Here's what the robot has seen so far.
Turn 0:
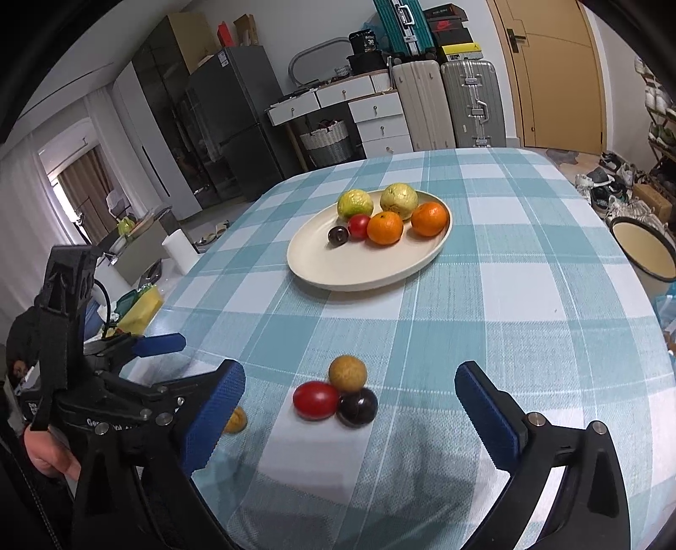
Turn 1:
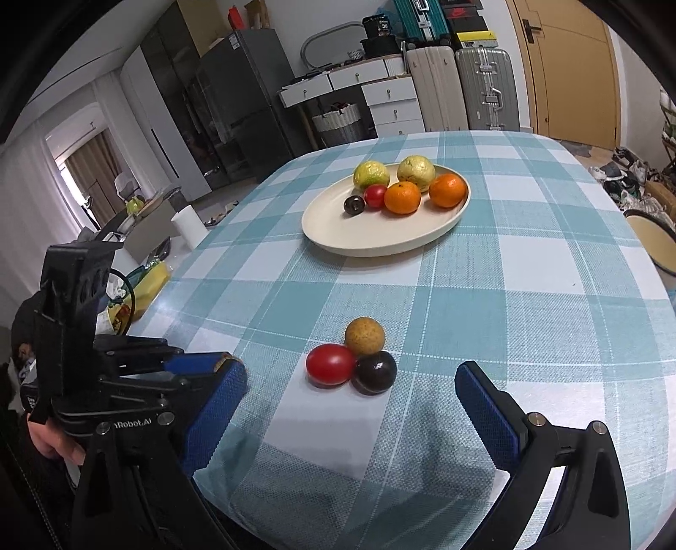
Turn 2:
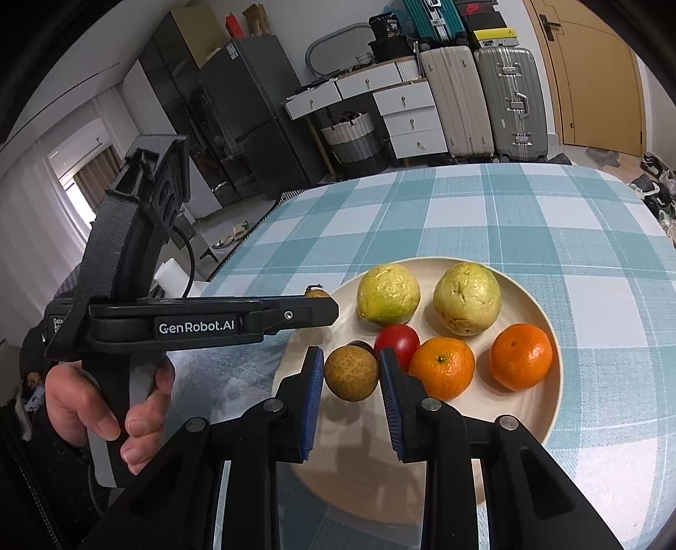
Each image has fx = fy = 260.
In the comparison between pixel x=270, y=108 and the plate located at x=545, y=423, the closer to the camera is the plate located at x=545, y=423.
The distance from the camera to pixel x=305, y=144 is 174.2 centimeters.
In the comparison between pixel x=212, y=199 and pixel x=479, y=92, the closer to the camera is pixel x=479, y=92.
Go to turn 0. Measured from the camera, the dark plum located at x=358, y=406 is 15.3 centimeters away.
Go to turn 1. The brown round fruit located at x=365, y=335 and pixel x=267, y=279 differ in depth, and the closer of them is the brown round fruit located at x=365, y=335.
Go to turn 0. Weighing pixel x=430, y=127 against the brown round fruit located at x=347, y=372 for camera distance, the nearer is the brown round fruit located at x=347, y=372.
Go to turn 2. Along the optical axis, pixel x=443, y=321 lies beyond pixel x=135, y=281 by 7.5 centimeters.
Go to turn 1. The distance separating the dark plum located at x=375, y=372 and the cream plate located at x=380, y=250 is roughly 11.0 centimeters.
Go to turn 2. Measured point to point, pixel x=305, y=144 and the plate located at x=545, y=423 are 209.2 centimeters apart.
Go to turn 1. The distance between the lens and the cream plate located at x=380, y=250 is 21.9 centimeters.
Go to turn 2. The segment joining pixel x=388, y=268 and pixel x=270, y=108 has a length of 190.2 centimeters.
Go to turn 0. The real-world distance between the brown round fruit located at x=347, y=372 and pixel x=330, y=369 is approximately 1.6 centimeters.
